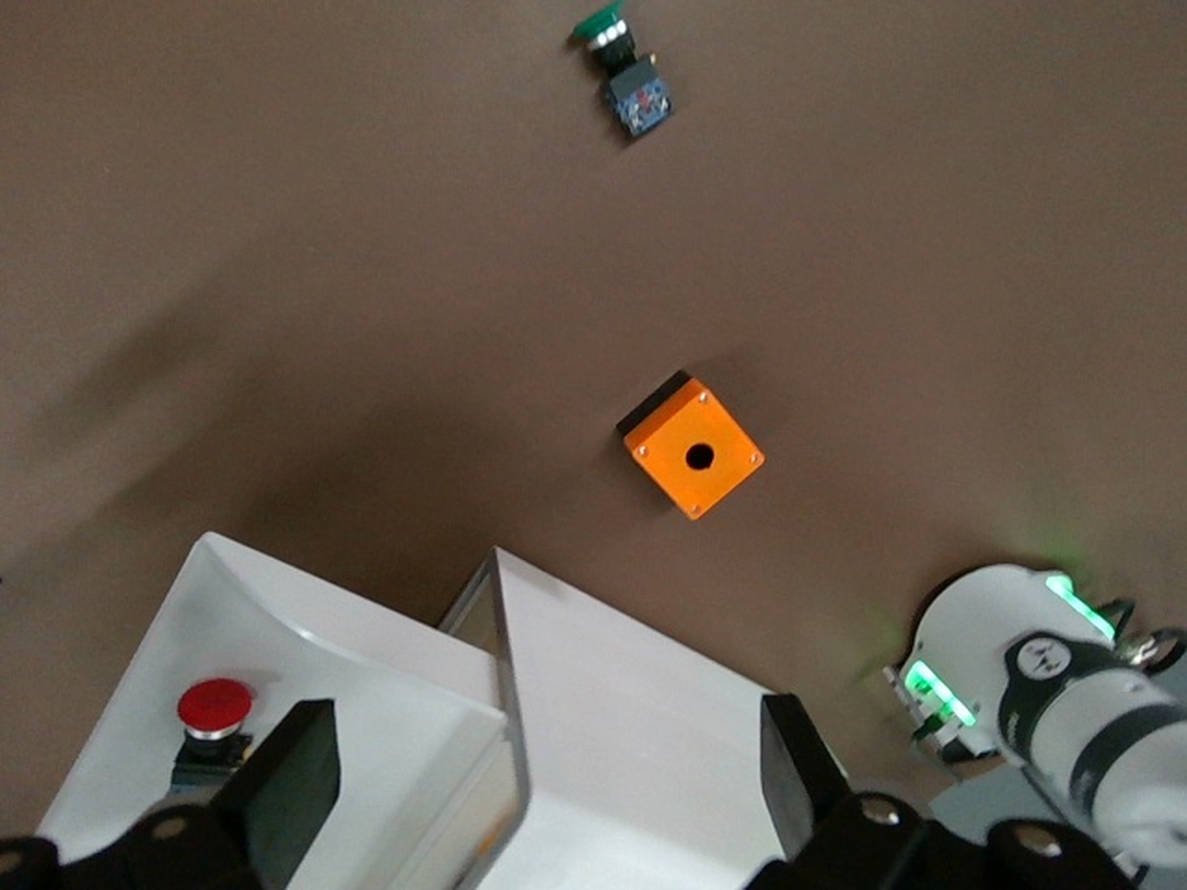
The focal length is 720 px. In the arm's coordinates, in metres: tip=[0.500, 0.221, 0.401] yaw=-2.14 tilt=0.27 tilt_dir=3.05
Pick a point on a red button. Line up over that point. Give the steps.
Red button: pixel (212, 709)
Going straight down, the gripper lands at: (509, 343)
Gap right in the image ≈ -0.184 m
Gap up in the image ≈ -0.167 m
Image right, in the arm's axes = (cos(yaw), sin(yaw)) = (cos(-2.14), sin(-2.14)) = (-0.539, -0.842)
Image up, in the arm's axes = (-sin(yaw), cos(yaw)) = (0.842, -0.539)
Move = gap right × image right + gap up × image up = -0.184 × (-0.539, -0.842) + (-0.167) × (0.842, -0.539) = (-0.041, 0.245) m
New position = tip + move = (0.500, 0.221) + (-0.041, 0.245) = (0.459, 0.466) m
Length of the move = √((-0.041)² + 0.245²) = 0.248 m
Lined up before the move (within 0.02 m)? 0.248 ≥ 0.02, so no
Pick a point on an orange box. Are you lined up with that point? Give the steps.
Orange box: pixel (681, 434)
Going straight down, the gripper lands at: (509, 343)
Gap right in the image ≈ 0.122 m
Gap up in the image ≈ -0.061 m
Image right, in the arm's axes = (cos(yaw), sin(yaw)) = (cos(-2.14), sin(-2.14)) = (-0.539, -0.842)
Image up, in the arm's axes = (-sin(yaw), cos(yaw)) = (0.842, -0.539)
Move = gap right × image right + gap up × image up = 0.122 × (-0.539, -0.842) + (-0.061) × (0.842, -0.539) = (-0.117, -0.070) m
New position = tip + move = (0.500, 0.221) + (-0.117, -0.070) = (0.383, 0.151) m
Length of the move = √((-0.117)² + (-0.070)²) = 0.136 m
Lined up (within 0.02 m)? 0.136 ≥ 0.02, so no
